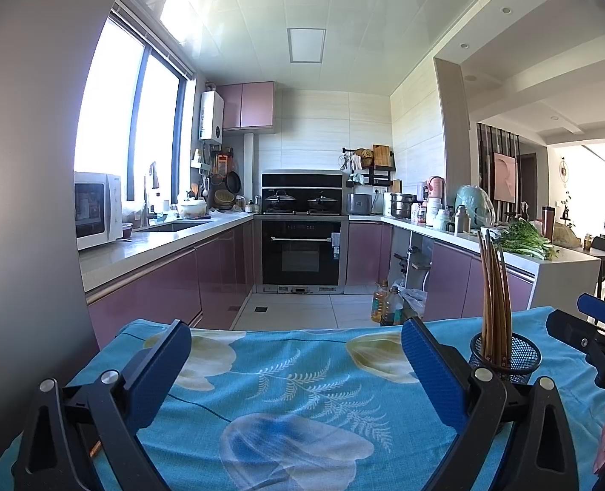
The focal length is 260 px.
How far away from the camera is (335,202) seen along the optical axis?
2614mm

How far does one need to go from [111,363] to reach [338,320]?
186.1 centimetres

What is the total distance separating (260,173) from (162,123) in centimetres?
128.2

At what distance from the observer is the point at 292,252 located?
247.5 centimetres

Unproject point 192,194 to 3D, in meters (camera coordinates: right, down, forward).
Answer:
(-0.958, -0.452, 2.121)

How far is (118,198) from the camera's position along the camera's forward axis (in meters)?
0.766

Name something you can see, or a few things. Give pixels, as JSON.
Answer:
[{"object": "cup", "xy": [518, 359]}]

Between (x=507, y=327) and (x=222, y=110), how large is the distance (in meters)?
2.877

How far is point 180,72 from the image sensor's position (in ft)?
5.898

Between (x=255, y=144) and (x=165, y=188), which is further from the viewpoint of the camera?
(x=255, y=144)

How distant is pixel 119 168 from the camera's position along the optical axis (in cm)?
131.4

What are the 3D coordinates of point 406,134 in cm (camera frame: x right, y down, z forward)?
(107.7, -114.7, 239.4)

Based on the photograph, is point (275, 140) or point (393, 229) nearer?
point (393, 229)

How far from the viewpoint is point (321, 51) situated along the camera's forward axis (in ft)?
5.892

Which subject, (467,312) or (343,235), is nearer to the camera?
(467,312)

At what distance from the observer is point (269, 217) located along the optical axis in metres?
2.421

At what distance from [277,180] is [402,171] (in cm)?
135.7

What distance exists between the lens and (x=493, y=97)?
2.028 m
